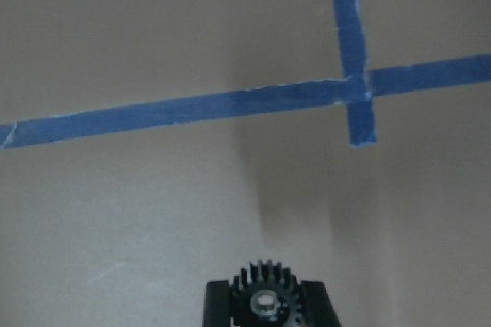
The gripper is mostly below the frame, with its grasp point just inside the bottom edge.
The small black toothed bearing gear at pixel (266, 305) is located 1.2 cm from the end effector's fingertips.
